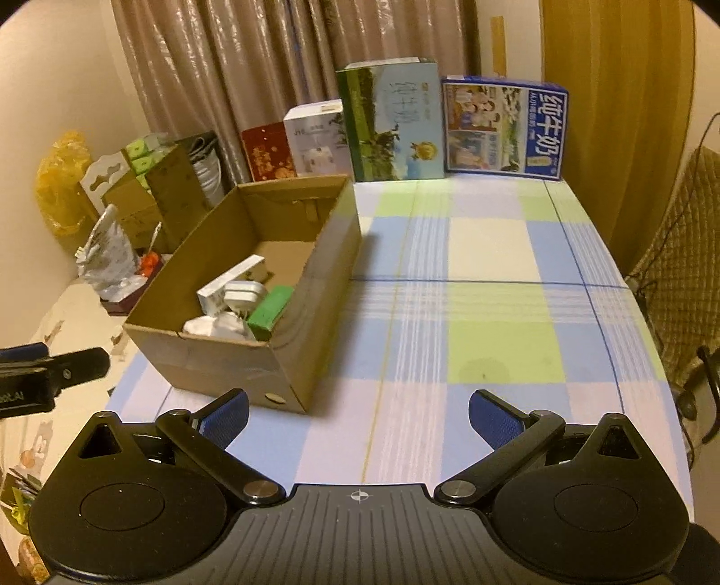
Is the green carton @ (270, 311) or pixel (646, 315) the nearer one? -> The green carton @ (270, 311)
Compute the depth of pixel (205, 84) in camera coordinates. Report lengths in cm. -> 131.8 centimeters
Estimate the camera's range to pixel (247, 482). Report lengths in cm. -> 5.9 centimeters
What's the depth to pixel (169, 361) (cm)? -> 35.6 centimeters
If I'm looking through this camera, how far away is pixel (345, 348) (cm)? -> 43.7 centimeters
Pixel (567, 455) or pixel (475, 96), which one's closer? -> Pixel (567, 455)
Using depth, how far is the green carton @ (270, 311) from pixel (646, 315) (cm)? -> 89.6 centimeters
